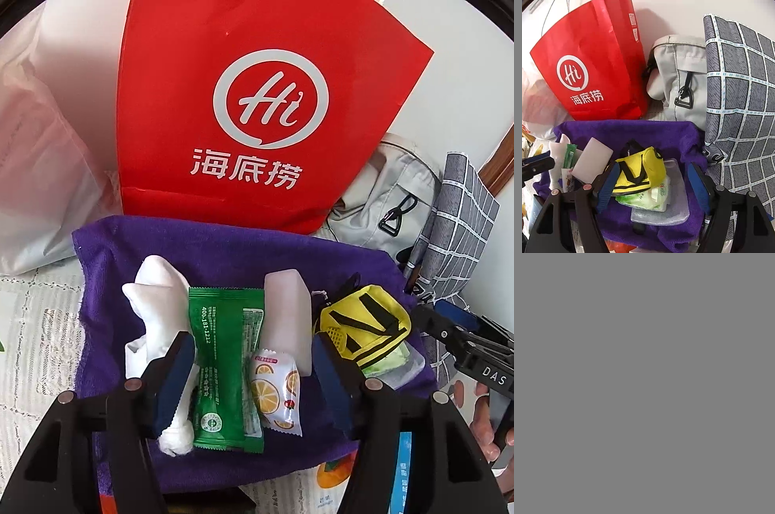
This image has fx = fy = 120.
Need depth of the green tissue pack at (651, 198) from the camera. (in inches) Digits only.
=> 5.5
closest to cam between the yellow pouch at (643, 167) and the spot at (623, 153)?
=> yellow pouch at (643, 167)
The spot at (652, 224) or the spot at (680, 114): which one is nearer the camera?
=> spot at (652, 224)
